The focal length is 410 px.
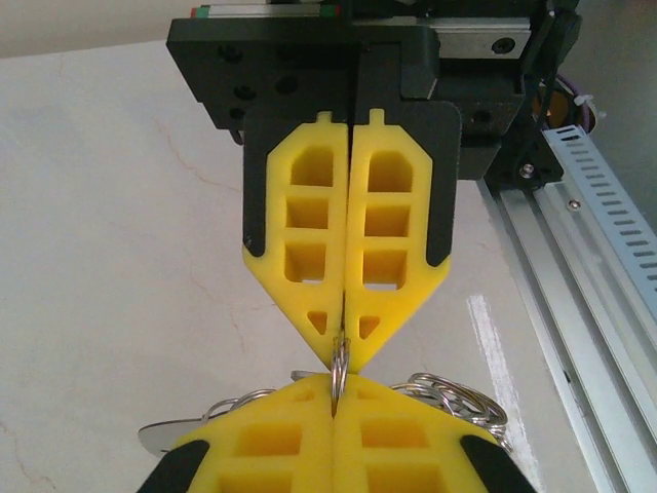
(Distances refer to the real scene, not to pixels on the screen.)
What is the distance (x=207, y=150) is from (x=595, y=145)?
1.310 feet

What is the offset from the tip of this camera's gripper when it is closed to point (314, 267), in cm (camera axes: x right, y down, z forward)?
(-0.5, -2.9, 1.4)

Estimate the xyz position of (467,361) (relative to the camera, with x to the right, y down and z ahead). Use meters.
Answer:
(0.099, 0.083, 0.289)

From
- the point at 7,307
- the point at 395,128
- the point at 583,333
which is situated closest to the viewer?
the point at 395,128

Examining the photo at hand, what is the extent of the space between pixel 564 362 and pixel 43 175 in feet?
1.73

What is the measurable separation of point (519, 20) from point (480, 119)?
0.03 m

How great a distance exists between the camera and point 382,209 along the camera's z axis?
9.8 cm

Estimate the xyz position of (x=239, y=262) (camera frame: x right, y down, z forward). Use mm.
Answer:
(-78, 14, 352)

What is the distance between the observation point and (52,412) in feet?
0.95

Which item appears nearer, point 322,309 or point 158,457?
point 322,309

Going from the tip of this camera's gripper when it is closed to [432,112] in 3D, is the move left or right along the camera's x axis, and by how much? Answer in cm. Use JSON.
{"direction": "right", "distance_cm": 2.3}

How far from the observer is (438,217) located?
9.7cm

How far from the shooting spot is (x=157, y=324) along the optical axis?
0.32m

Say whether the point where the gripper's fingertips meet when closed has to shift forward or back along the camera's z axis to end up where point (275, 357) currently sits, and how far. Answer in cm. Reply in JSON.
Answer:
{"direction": "forward", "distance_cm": 20.7}

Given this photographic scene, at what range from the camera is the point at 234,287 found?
1.109 ft

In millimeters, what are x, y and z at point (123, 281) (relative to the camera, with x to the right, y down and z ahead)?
(-179, 31, 349)

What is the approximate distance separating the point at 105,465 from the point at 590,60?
62.8 cm

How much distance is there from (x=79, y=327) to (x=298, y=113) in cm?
31.5

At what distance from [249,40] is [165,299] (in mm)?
278

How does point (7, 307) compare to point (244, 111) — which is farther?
point (7, 307)

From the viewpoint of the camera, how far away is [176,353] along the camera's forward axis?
1.012 ft

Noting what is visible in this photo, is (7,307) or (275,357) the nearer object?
(275,357)

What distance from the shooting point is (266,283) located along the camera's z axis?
0.332 ft

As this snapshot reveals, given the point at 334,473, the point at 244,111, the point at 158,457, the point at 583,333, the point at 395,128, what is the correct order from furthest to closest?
the point at 583,333 > the point at 158,457 > the point at 244,111 > the point at 395,128 > the point at 334,473

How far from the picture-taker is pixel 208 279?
1.129 feet

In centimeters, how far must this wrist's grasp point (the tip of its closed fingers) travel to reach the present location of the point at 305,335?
1.6

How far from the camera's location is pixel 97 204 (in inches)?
15.89
